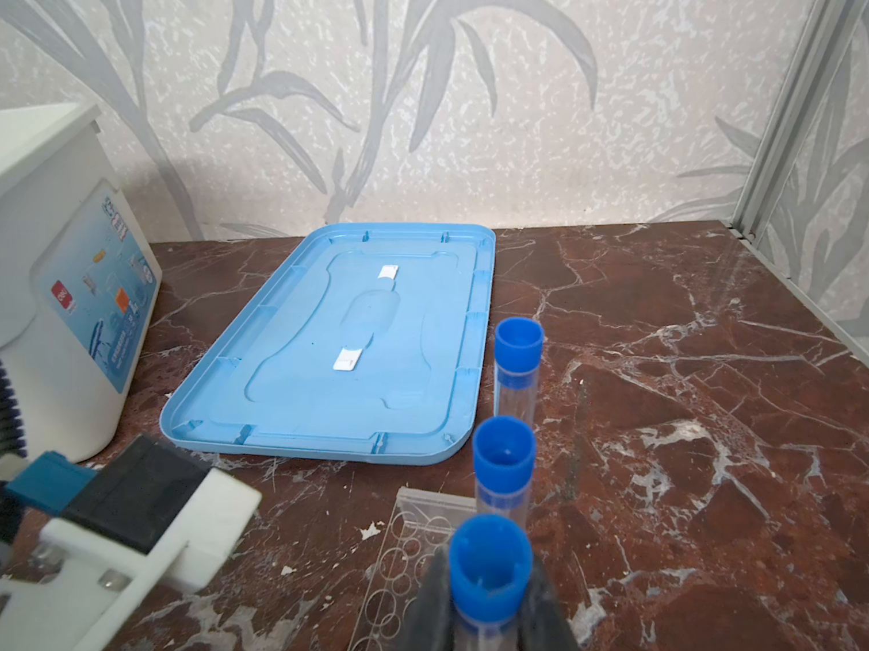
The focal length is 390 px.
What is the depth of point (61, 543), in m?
0.11
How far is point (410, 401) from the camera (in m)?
0.32
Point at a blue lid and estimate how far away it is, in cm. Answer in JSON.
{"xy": [504, 443], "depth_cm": 10.3}
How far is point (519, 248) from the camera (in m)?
0.50
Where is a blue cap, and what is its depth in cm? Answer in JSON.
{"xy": [489, 547], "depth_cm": 8.0}
